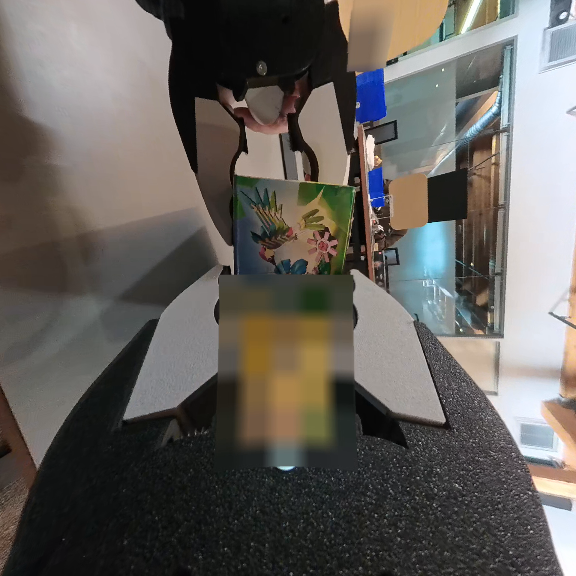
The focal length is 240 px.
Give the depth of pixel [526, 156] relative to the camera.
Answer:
Approximately 295.2 cm.
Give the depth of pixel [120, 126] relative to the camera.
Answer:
Approximately 24.3 cm.
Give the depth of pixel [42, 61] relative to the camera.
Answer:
Approximately 18.8 cm.
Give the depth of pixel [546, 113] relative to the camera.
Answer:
Approximately 279.5 cm.
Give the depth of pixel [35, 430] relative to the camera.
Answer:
Approximately 17.5 cm.
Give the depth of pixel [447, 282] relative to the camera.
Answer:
Approximately 365.1 cm.
